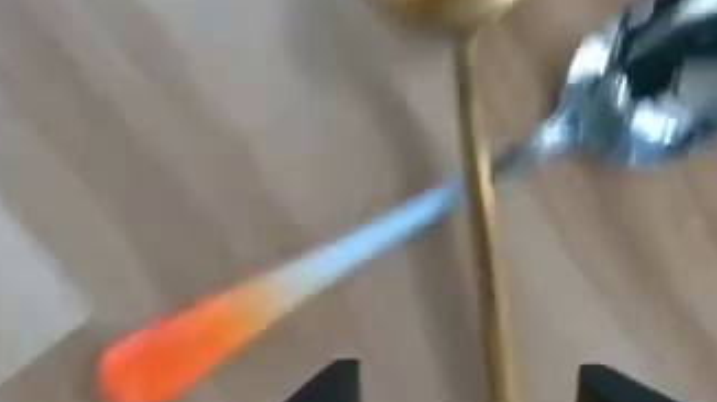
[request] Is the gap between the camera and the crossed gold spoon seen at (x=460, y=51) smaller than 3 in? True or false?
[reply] False
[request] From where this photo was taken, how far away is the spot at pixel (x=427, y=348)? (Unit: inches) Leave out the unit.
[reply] 6.6
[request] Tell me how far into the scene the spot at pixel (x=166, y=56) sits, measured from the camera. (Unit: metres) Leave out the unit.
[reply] 0.169
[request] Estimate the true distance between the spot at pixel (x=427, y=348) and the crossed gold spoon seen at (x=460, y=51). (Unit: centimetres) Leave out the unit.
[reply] 6.9
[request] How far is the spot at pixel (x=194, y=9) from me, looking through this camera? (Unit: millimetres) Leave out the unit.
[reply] 168
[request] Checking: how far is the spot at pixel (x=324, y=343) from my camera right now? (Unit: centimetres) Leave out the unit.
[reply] 16.9
